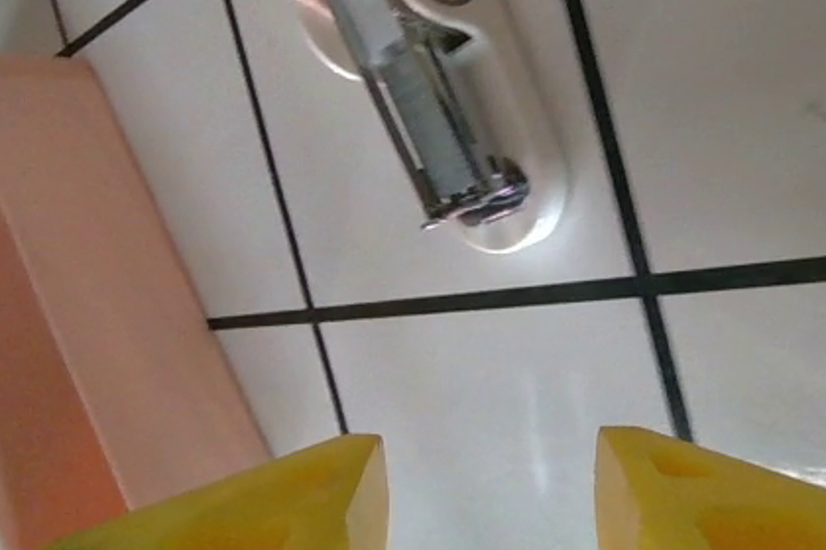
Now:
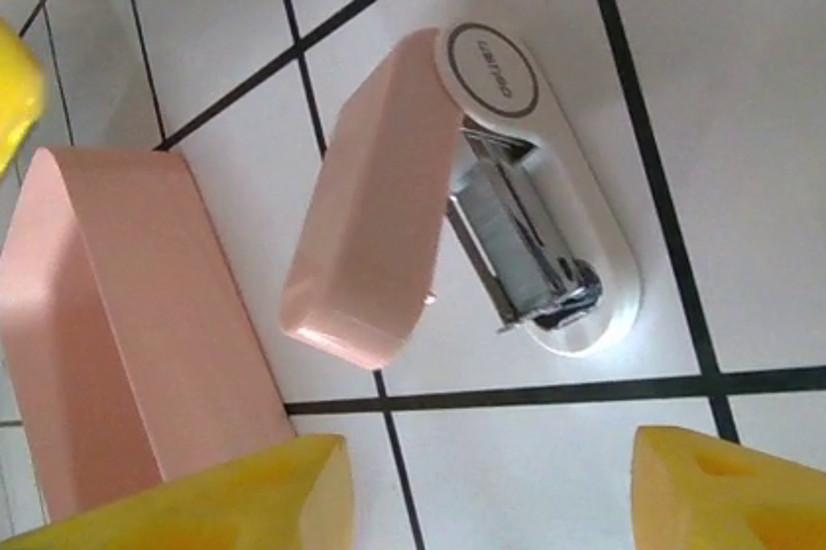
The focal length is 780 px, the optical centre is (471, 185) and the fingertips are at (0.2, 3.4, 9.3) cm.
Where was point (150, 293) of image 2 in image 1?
[59, 210]
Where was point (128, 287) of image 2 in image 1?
[35, 204]
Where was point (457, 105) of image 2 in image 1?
out of view
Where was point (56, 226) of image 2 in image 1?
out of view
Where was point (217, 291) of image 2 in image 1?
[132, 207]
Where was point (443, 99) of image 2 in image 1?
out of view
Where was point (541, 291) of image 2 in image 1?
[468, 186]
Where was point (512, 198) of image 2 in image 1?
[444, 89]
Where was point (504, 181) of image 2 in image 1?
[437, 72]
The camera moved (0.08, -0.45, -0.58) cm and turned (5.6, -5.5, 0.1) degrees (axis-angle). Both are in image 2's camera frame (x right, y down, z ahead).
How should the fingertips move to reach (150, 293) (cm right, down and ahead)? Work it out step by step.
Same point in image 1: (59, 210)
Lens distortion: small, but there's too little parallax to triangulate reliably
Depth ≈ 23.5 cm
Right of the camera = (x - centre x) × depth / focal length = (150 - 471) × 23.5 / 780 = -9.7 cm
Down from the camera = (y - centre y) × depth / focal length = (293 - 185) × 23.5 / 780 = 3.3 cm
From the fingertips = (right, down, depth) - fingertips = (-9.7, 3.3, 23.5) - (0.2, 3.4, 9.3) = (-9.9, -0.1, 14.2) cm
Between the fingers? no
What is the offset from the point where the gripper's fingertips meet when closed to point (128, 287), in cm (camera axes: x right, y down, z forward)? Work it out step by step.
Same point in image 1: (35, 204)
Lens distortion: too large to triangulate
Depth ≈ 23.1 cm
Right of the camera = (x - centre x) × depth / focal length = (128 - 471) × 23.1 / 780 = -10.2 cm
Down from the camera = (y - centre y) × depth / focal length = (287 - 185) × 23.1 / 780 = 3.0 cm
From the fingertips = (right, down, depth) - fingertips = (-10.2, 3.0, 23.1) - (0.2, 3.4, 9.3) = (-10.4, -0.4, 13.8) cm
Between the fingers? no
